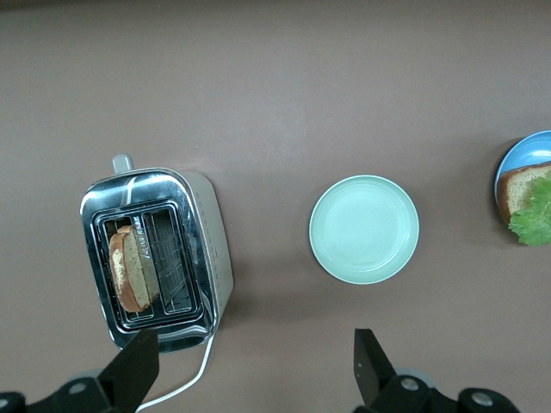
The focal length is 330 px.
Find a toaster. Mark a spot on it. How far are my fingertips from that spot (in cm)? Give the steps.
Where the fingertips would meet: at (257, 336), depth ≈ 16.4 cm
Toaster: at (170, 208), depth ≈ 43.0 cm
Forward = object depth - fingertip depth = 43.0 - 16.4 = 26.6 cm
Right of the fingertips ≈ -12.8 cm
Down from the fingertips ≈ -6.4 cm
Total distance = √(forward² + right² + down²) = √(26.6² + (-12.8)² + (-6.4)²) = 30.2 cm
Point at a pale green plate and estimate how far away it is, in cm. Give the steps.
Position in the image: (364, 221)
Edge pixels: (309, 229), (418, 229)
Size in the image = 418 - 309 = 109 px
True size ≈ 19.8 cm
Distance from the camera = focal length · true size / size in the image = 330 · 19.8 / 109 = 59.9 cm
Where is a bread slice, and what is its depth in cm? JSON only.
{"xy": [515, 189], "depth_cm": 57.6}
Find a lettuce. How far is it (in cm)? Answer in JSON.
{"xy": [530, 223], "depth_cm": 56.0}
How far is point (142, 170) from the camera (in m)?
0.43
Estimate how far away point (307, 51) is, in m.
0.59
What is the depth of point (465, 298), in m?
0.63
